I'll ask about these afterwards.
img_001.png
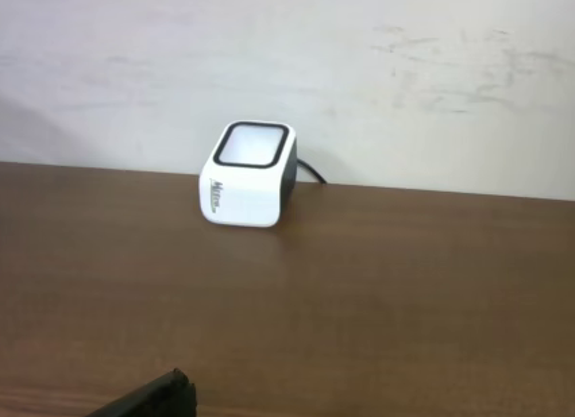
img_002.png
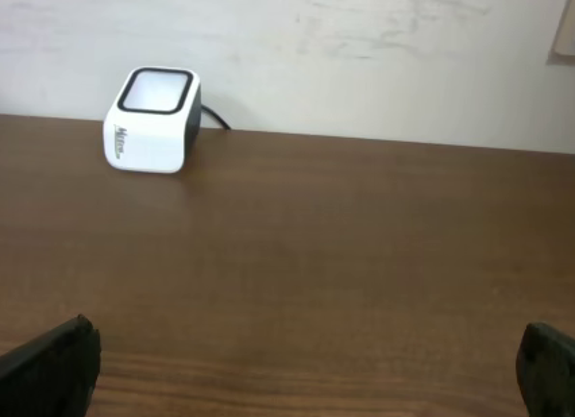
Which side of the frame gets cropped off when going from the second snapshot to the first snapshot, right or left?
Right

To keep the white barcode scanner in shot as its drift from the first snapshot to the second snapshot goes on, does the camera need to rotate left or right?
Left

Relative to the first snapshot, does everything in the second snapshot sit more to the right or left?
Left

